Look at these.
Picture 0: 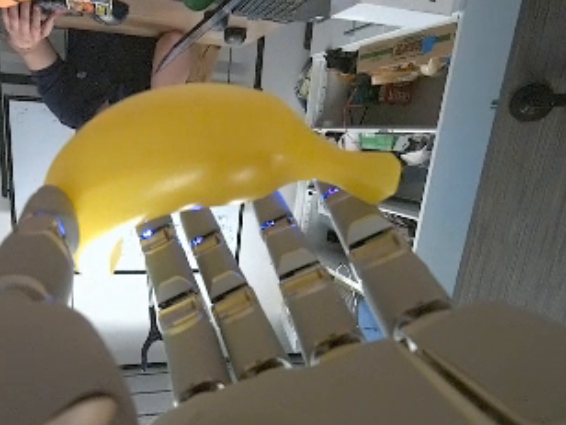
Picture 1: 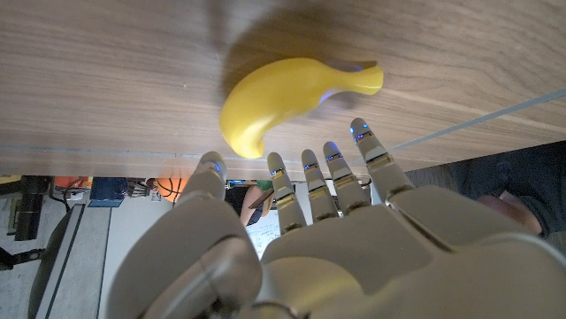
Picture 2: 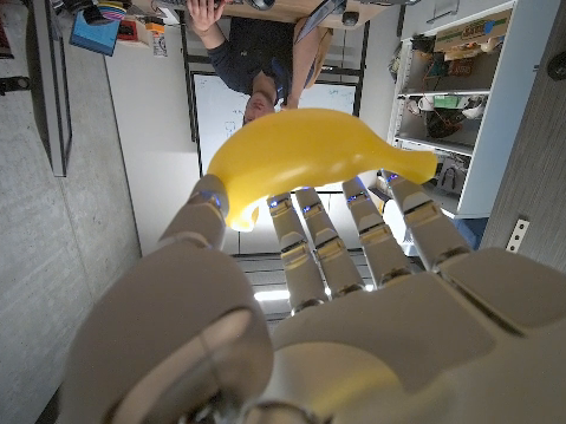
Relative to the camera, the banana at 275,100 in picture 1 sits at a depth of 0.12 m.
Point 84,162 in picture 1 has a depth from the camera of 0.36 m.
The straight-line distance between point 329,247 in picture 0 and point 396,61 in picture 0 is 0.93 m.
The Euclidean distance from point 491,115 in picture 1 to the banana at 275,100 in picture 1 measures 0.24 m.
